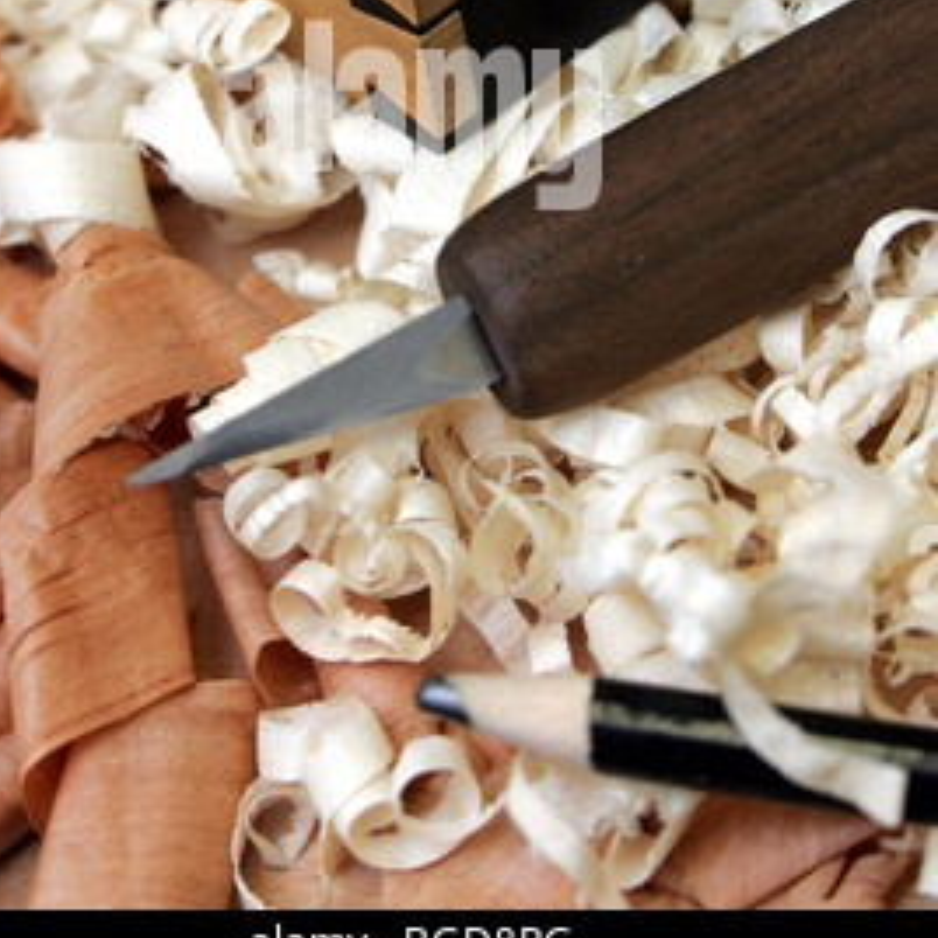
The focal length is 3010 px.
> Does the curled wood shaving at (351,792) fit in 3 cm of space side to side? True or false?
True
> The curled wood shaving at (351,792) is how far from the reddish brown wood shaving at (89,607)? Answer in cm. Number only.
2.6
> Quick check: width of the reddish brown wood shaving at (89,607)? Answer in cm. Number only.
1.4
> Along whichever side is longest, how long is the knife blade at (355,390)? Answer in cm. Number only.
2.9
